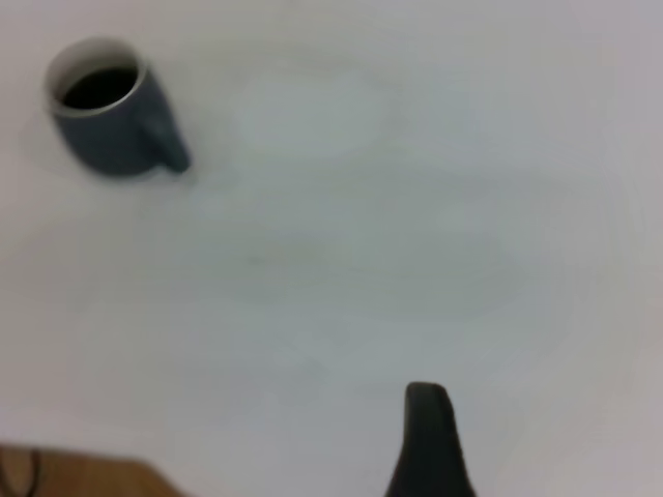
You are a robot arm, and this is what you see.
Quick check: width of the cup?
Answer:
8.9 cm
From this vantage point, how far off is the cup?
Answer:
49.5 cm
